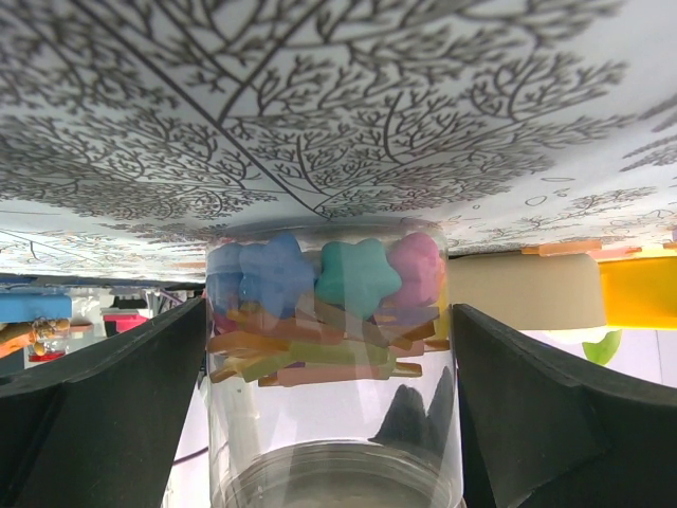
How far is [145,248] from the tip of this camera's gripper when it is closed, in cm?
7.5

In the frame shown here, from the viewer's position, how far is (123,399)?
0.296 feet

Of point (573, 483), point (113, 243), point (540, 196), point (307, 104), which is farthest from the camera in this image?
point (113, 243)

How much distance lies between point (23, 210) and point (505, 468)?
0.414 feet

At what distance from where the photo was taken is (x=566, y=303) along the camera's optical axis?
22.0cm

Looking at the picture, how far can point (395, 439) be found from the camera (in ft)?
0.378

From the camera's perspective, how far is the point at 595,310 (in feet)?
0.737

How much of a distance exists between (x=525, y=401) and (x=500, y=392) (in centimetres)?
1.3

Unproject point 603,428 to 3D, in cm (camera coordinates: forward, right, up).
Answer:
(6.5, 4.3, -2.7)

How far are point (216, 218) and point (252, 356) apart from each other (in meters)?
0.038

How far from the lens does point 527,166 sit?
2.85 inches

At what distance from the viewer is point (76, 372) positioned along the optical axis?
8.1 centimetres

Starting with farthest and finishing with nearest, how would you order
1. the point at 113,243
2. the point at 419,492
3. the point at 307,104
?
the point at 113,243 → the point at 419,492 → the point at 307,104

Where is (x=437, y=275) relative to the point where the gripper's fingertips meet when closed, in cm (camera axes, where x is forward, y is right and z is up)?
(-2.3, 3.4, 1.3)

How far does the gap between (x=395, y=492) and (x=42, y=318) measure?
2.577 feet

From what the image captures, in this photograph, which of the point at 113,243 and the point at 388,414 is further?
the point at 113,243

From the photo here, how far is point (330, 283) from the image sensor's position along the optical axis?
107mm

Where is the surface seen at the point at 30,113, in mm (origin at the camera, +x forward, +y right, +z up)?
(45, -33, 16)

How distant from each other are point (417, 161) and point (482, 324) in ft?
0.221

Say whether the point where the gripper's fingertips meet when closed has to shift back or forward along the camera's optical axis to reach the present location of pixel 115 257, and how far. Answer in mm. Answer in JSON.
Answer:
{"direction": "forward", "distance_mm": 38}

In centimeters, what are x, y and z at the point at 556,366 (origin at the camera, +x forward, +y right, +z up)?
(8.5, 4.7, -2.2)

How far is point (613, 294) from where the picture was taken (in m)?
0.397

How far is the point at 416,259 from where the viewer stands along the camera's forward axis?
117 millimetres

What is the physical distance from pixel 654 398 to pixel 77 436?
0.316 ft

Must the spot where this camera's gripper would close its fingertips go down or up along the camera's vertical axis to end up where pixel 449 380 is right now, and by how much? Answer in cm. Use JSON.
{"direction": "down", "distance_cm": 2.0}

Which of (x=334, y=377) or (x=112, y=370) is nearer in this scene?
(x=112, y=370)

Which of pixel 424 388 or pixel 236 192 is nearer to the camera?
pixel 236 192
